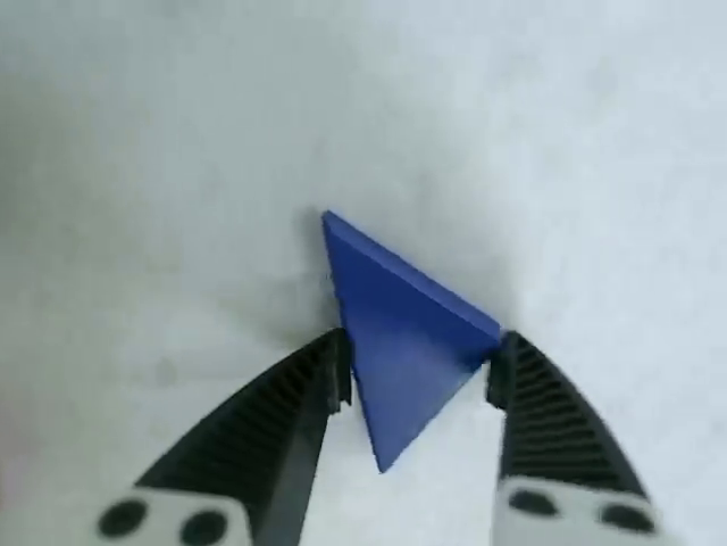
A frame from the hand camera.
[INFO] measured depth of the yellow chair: No yellow chair in this image.
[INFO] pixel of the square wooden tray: No square wooden tray in view.
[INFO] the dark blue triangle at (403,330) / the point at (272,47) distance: 6 centimeters.
